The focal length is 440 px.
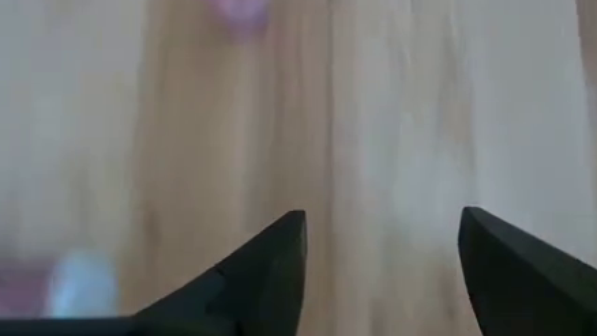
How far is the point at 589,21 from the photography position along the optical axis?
0.534ft

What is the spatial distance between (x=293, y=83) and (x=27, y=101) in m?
0.108

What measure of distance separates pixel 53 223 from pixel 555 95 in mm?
199

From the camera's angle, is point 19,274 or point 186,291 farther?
point 19,274

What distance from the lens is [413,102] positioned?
6.58 inches

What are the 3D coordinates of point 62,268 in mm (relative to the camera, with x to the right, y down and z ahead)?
(-87, 37, 174)

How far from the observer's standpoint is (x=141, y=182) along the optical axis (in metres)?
0.176

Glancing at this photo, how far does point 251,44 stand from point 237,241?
7.8 cm

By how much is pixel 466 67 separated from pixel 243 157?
94 mm

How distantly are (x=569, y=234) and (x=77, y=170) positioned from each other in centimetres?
18.7

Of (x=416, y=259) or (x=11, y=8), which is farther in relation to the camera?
(x=11, y=8)

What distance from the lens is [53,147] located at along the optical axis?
0.601 feet

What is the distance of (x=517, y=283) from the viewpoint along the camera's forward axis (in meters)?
0.073

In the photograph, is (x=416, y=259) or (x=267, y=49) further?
(x=267, y=49)

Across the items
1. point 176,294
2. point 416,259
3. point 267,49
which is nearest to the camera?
point 176,294

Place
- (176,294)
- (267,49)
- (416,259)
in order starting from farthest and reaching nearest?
(267,49)
(416,259)
(176,294)

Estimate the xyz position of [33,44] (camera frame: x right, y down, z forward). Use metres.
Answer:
(-0.109, -0.052, 0.192)

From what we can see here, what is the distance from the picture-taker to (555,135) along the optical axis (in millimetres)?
158

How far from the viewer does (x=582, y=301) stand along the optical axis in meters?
0.058

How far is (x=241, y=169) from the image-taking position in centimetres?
17.2

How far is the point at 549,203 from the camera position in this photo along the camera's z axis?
154 mm

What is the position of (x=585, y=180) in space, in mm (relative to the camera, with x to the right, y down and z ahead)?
(106, 5, 154)

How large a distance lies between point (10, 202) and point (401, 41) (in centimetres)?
16.5
